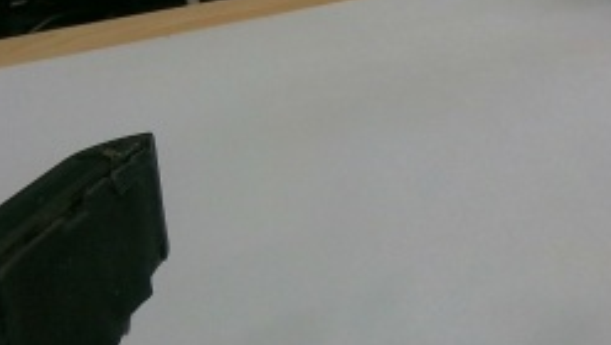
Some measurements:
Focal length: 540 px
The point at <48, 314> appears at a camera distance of 66 mm.
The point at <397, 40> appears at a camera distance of 382 mm.
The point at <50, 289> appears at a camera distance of 66 mm.
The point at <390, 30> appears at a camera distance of 394 mm.
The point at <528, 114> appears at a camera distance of 302 mm.
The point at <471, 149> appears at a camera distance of 282 mm.
